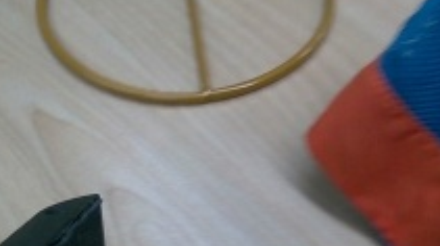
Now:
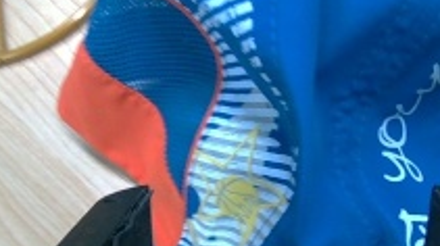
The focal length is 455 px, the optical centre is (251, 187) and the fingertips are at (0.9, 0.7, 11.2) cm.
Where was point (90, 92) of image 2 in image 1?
[368, 125]
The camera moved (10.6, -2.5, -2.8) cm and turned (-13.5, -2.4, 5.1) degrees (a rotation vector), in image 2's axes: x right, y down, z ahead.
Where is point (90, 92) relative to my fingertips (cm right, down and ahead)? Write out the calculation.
Match in image 1: (368, 125)
Lens distortion: small
Without the rotation = (368, 125) rotated by (13.5, 2.4, -5.1) degrees = (386, -4)
Parallax in x = 386 - 90 = 296 px
Pixels from centre = 386 - 251 = 135 px
Depth = (focal length × move right - pixels from centre × move ahead) / parallax = (455 × 10.6 - 135 × (-2.8)) / 296 = (4823 - (-378)) / 296 = 5201 / 296 = 17.6 cm
Right of the camera = (x - centre x) × depth / focal length = (90 - 251) × 17.6 / 455 = -6.2 cm
Down from the camera = (y - centre y) × depth / focal length = (92 - 187) × 17.6 / 455 = -3.7 cm
From the fingertips = (right, down, depth) - fingertips = (-6.2, -3.7, 17.6) - (0.9, 0.7, 11.2) = (-7.1, -4.4, 6.4) cm
If I closed now, would that point be between the fingertips? no
